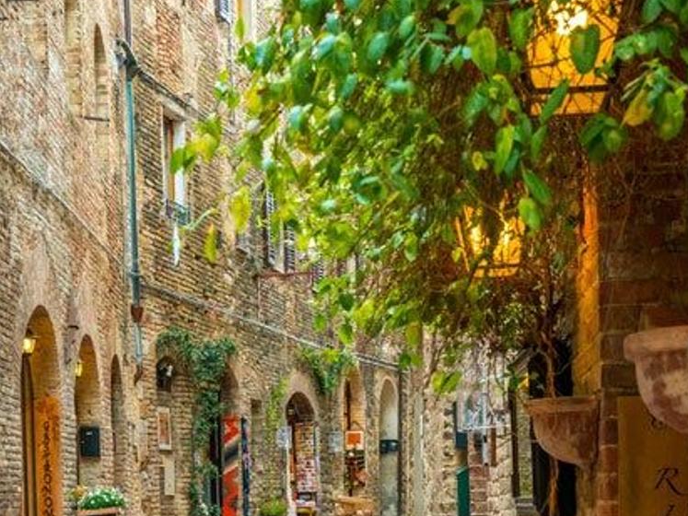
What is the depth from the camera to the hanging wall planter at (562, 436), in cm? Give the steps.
Opposite edges: (524, 407), (599, 407)
Actual size across the line of sight: about 22.1 cm
Size in the image = 599 - 524 = 75 px
Focal length: about 1350 px
Depth = focal length * actual size / size in the image = 1350 * 22.1 / 75 = 397.8 cm
